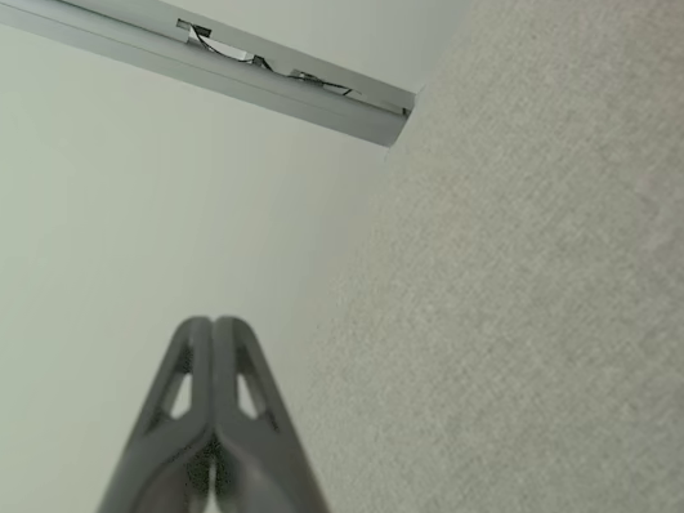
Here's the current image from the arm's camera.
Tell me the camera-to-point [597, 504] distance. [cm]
18.5 centimetres
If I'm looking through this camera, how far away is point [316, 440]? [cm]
36.5 centimetres
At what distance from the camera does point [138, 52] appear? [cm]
63.8 centimetres
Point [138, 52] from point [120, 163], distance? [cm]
12.7 centimetres
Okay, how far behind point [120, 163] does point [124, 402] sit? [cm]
20.3 centimetres
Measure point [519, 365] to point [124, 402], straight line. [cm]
79.4 centimetres
